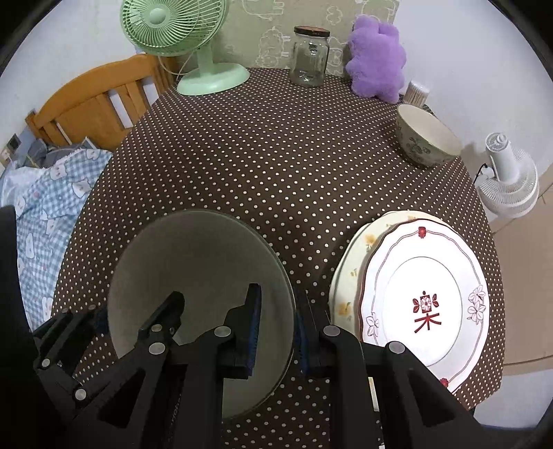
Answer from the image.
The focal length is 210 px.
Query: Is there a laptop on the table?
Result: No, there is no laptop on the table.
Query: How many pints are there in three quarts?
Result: six pints
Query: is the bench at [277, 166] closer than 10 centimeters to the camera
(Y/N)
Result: N.
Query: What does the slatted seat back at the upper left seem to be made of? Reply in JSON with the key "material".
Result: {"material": "wood"}
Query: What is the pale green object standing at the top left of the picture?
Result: an electric fan
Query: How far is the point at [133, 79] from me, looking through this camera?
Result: 40.6 centimeters.
